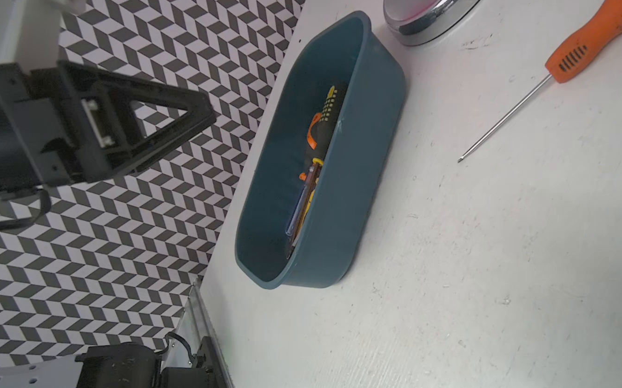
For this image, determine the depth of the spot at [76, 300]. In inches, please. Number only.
23.5
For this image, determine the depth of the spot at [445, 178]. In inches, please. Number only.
8.6
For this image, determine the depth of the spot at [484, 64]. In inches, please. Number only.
8.8
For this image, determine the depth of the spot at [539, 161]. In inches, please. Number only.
6.5
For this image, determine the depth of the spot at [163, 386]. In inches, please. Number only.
15.4
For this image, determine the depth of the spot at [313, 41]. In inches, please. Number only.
13.5
